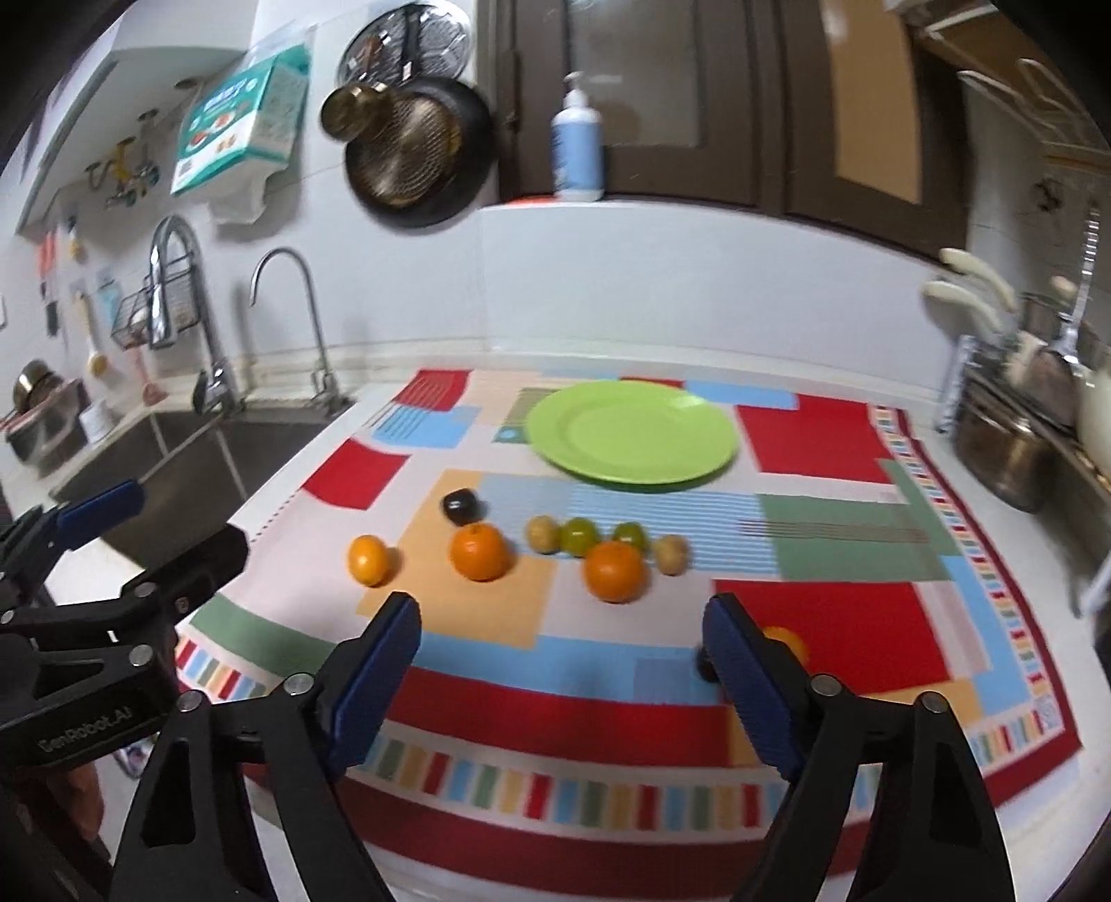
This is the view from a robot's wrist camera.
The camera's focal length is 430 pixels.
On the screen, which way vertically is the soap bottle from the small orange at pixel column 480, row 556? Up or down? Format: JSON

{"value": "up"}

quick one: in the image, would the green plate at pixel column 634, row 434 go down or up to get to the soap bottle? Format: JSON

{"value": "up"}

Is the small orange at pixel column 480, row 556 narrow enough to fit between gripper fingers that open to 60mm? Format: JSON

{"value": true}

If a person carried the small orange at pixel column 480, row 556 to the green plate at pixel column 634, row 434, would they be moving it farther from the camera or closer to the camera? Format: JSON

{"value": "farther"}

